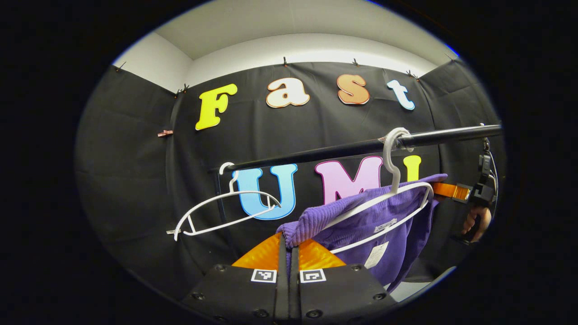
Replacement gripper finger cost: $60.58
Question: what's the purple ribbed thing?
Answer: A piece of clothing on a hanger

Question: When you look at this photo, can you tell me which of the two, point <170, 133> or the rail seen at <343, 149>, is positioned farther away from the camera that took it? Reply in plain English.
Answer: As for point <170, 133> and the rail seen at <343, 149>, the farther away is point <170, 133>.

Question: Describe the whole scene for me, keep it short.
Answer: A fisheye view shows a black rail with white hangers, one of them holding a purple garment. A black gripper with orange fingers and small black-and-white markers reaches in from the bottom. Behind it, large colorful letters are fixed to a black cloth backdrop.

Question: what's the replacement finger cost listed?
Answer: $60.58

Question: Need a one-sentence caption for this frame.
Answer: A gripper with orange fingers works at a clothes rail in front of a black backdrop with colorful letters.

